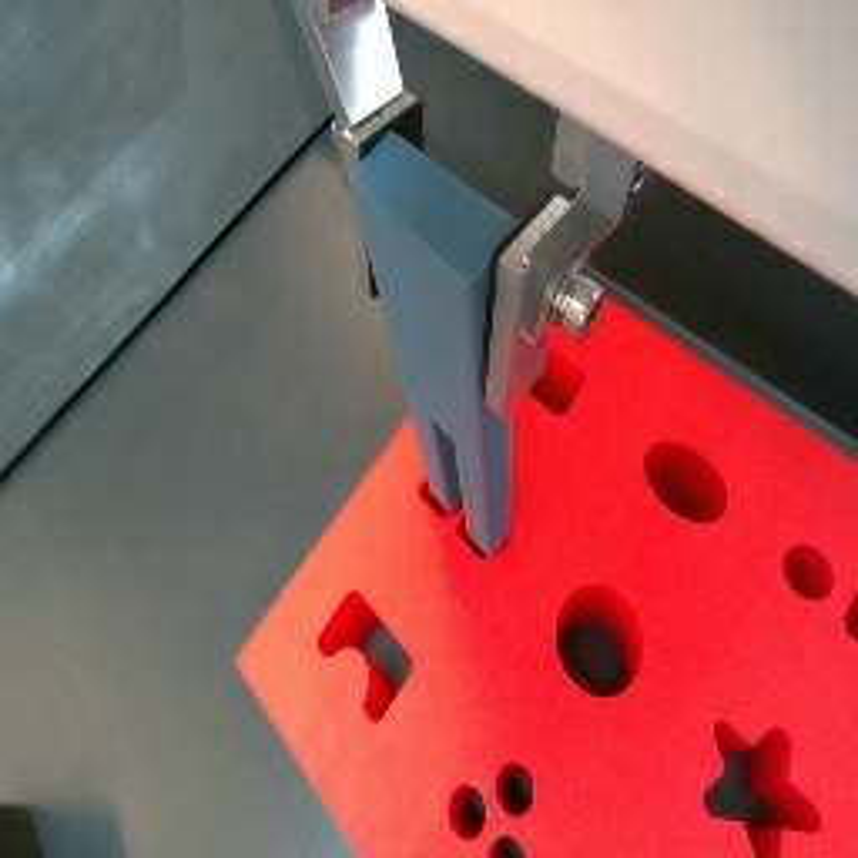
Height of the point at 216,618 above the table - 0.0 cm
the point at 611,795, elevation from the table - 4.9 cm
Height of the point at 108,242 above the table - 3.6 cm
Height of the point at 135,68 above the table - 7.8 cm
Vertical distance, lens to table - 28.1 cm
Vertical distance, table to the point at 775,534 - 4.9 cm
